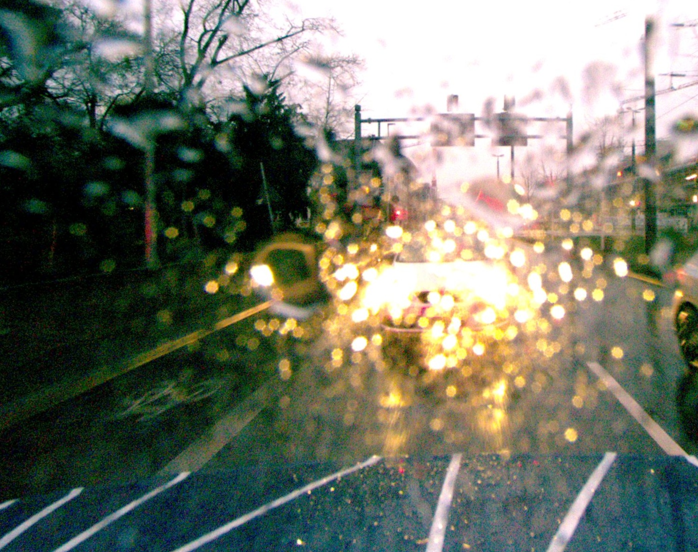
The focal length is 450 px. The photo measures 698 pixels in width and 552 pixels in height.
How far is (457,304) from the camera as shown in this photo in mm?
5435

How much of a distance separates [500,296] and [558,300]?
3441mm

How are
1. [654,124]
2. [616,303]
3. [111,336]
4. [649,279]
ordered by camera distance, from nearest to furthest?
[111,336] → [616,303] → [649,279] → [654,124]

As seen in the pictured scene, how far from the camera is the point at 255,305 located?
968 centimetres

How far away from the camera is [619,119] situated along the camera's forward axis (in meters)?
15.9

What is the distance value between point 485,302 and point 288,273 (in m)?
8.09

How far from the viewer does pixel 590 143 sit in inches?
652

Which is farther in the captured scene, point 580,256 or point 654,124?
point 580,256

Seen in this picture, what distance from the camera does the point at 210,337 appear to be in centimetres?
747

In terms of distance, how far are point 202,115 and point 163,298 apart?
39.8 ft

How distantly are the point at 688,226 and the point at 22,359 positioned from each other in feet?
236

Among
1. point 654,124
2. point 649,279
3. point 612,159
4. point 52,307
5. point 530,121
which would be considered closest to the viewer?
point 52,307

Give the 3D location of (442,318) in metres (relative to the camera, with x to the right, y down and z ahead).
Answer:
(1.23, 0.54, 5.75)

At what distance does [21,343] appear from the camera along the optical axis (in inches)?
231

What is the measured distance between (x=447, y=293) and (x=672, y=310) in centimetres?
255

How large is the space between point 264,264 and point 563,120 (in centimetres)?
1760

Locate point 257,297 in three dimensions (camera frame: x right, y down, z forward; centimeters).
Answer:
(-183, 44, 1098)

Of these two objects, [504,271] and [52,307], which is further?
[52,307]

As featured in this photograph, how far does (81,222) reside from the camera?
10.8m

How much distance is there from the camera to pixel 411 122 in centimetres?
2280

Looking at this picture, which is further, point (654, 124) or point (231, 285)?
point (654, 124)

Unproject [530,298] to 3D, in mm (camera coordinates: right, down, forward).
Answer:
(3883, 501, 9116)

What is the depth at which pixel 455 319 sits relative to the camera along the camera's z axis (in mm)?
5756
